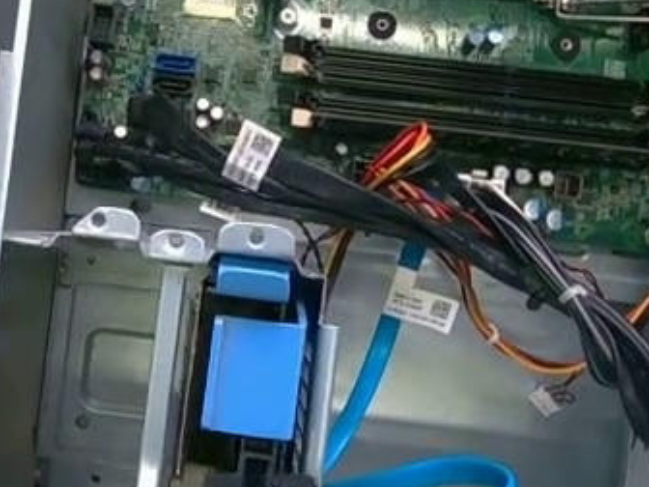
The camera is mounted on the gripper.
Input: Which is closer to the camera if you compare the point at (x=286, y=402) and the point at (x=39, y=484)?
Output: the point at (x=286, y=402)
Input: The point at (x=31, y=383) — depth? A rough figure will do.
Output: 29 cm
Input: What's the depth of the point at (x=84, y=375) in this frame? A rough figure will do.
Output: 32 cm
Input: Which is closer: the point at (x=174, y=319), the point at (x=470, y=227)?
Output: the point at (x=174, y=319)
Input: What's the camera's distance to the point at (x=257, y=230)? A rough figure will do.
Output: 17 cm
